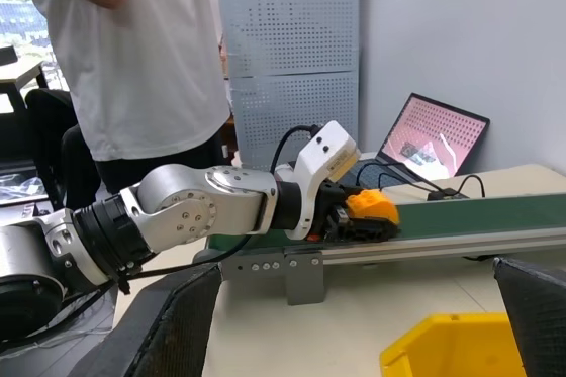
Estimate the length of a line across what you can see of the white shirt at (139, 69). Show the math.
Actual span ≈ 34.0 cm
Edges: (65, 79), (220, 60)
Span in the image = √((220 - 65)² + (79 - 60)²) = 156 px
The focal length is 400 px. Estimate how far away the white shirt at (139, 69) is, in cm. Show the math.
Distance = focal length · actual span / span in the image = 400 · 34.0 / 156 = 87.2 cm
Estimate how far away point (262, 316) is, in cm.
43.1
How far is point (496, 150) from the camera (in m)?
0.918
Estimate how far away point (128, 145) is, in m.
0.906
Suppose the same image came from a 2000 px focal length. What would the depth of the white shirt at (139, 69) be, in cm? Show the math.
Distance = focal length · actual span / span in the image = 2000 · 34.0 / 156 = 435.9 cm
